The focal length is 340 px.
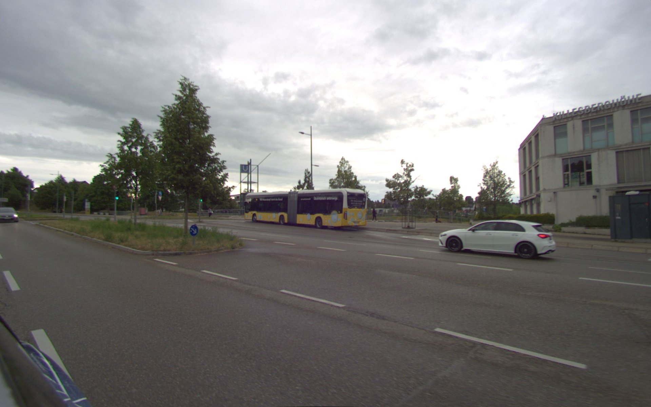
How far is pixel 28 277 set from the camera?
7.73 m

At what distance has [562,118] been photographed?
39800 mm

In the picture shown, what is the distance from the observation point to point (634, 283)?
747 cm

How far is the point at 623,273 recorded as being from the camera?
367 inches

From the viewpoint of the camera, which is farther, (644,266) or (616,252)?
(616,252)

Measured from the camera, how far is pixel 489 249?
13718 mm

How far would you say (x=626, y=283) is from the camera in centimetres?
759

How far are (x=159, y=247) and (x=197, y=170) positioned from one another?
4.81m

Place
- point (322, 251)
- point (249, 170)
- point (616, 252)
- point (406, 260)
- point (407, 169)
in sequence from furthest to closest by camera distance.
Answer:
1. point (249, 170)
2. point (407, 169)
3. point (616, 252)
4. point (322, 251)
5. point (406, 260)

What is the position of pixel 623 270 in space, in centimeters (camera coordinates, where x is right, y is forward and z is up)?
(880, 983, -193)

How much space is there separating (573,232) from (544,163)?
34.4 metres

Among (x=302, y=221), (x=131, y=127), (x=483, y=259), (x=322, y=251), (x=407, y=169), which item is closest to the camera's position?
(x=483, y=259)

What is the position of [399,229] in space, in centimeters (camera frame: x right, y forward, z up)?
(642, 2733, -214)

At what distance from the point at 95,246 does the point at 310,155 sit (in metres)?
25.0

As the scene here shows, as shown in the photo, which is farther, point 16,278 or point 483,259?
point 483,259

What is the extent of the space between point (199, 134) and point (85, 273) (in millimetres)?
7730

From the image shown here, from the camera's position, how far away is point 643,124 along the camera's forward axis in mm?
34362

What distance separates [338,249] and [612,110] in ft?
128

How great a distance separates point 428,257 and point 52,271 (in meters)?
11.2

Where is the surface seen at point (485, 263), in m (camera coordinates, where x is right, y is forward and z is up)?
(5.28, 10.80, -1.89)

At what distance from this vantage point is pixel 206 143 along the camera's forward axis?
1473 centimetres

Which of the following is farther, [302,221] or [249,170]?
[249,170]

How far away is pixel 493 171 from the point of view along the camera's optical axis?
103 ft
